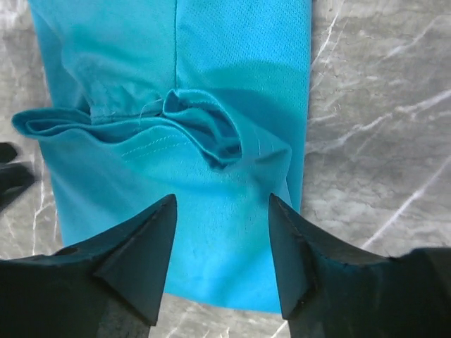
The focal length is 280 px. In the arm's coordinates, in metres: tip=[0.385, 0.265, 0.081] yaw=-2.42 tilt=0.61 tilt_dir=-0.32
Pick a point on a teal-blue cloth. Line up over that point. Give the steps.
Teal-blue cloth: at (180, 95)
Where the gripper would land: (240, 180)
Offset right in the image ≈ -0.039 m
Offset up in the image ≈ 0.052 m
Image right, in the arm's axes = (cos(yaw), sin(yaw)) = (cos(-2.42), sin(-2.42)) = (-0.751, -0.661)
Image up, in the arm's axes = (-sin(yaw), cos(yaw)) = (0.661, -0.751)
Move = offset right × image right + offset up × image up = -0.039 × (-0.751, -0.661) + 0.052 × (0.661, -0.751) = (0.064, -0.013) m
New position = tip + move = (0.385, 0.265) + (0.064, -0.013) = (0.449, 0.252) m
Length of the move = √(0.064² + (-0.013)²) = 0.065 m
Lined up before the move (within 0.02 m)? 0.065 ≥ 0.02, so no
